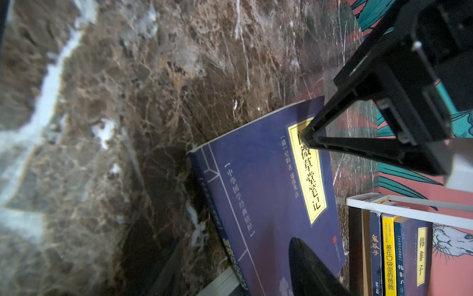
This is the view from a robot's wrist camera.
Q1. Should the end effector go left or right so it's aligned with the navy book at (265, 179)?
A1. right

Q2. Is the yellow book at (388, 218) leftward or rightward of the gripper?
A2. right

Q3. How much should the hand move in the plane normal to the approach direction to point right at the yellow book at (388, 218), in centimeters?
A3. right 23.6cm, down 10.7cm

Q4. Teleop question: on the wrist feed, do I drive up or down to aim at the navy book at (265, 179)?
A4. up

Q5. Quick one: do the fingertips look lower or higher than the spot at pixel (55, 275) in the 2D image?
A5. higher

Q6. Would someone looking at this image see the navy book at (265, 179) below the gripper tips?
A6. no

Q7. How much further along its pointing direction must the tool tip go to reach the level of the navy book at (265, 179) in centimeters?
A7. 4.1cm

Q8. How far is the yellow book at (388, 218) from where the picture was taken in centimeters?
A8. 25.1cm

